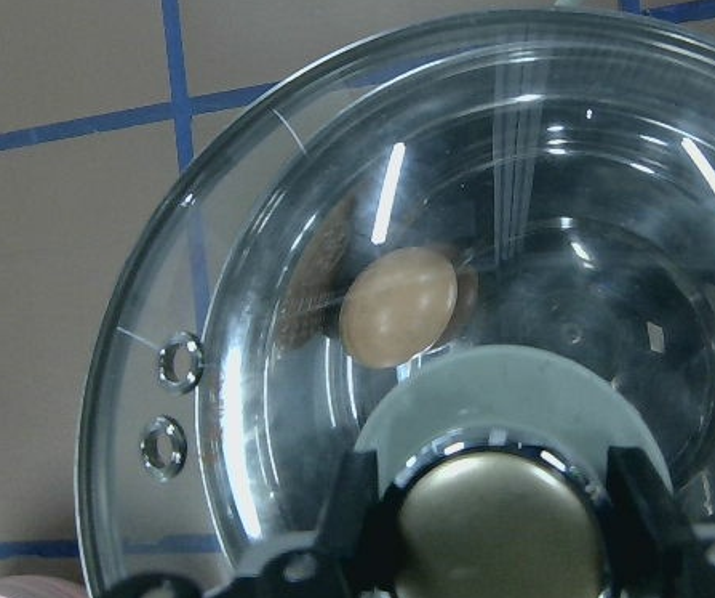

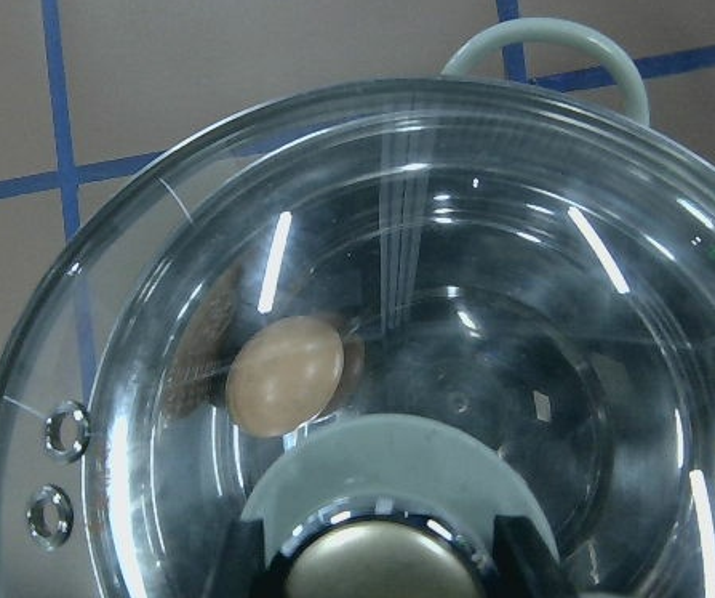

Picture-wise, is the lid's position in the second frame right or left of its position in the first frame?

left

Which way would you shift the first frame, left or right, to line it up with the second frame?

left

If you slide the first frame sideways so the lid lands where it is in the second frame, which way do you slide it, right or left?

left

